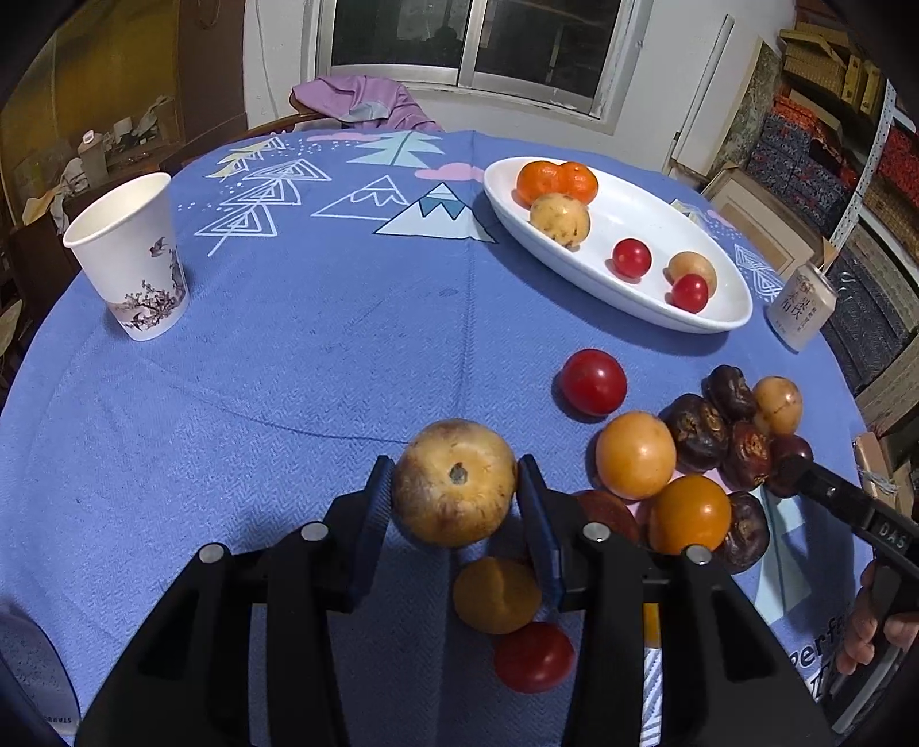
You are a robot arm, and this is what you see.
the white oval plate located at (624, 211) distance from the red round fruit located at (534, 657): 39.0cm.
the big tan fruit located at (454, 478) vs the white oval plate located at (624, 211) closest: The big tan fruit.
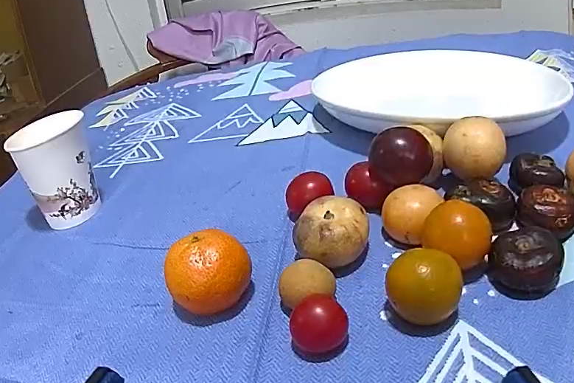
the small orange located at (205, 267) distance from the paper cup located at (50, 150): 18.6cm.
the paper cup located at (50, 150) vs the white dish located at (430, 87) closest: The paper cup.
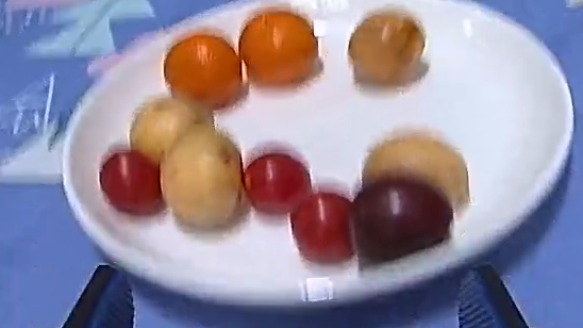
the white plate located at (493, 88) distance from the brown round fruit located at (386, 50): 6.3cm.
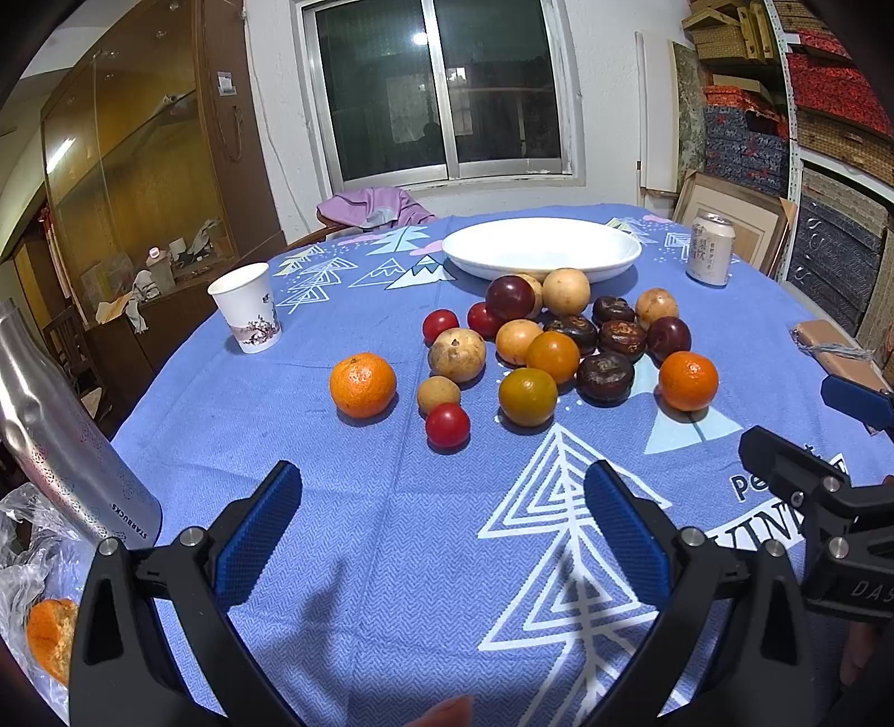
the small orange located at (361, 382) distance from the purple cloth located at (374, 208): 106.3cm.
